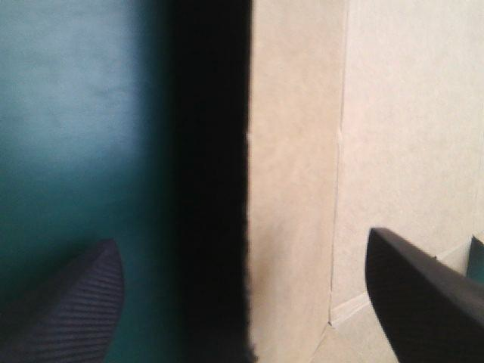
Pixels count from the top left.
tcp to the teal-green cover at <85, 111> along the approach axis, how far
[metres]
Roughly 0.025 metres.

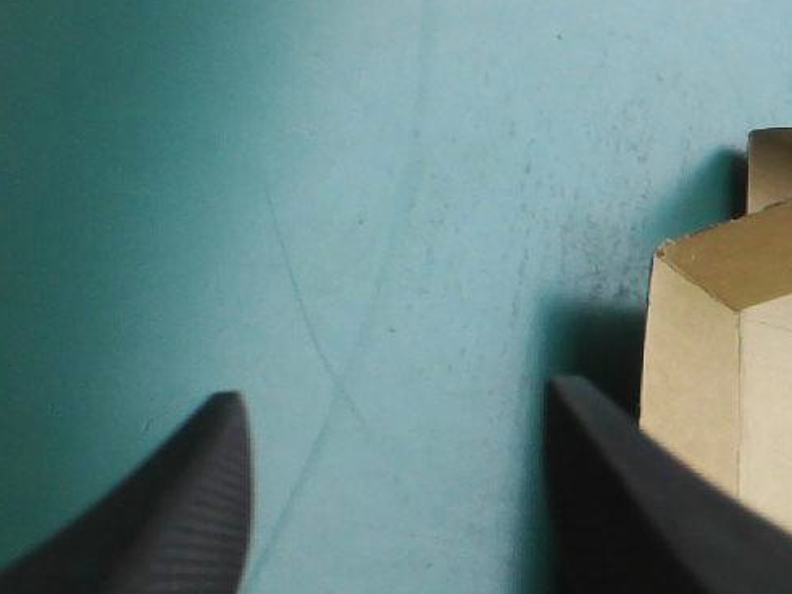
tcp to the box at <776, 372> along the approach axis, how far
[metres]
Roughly 0.271 metres.

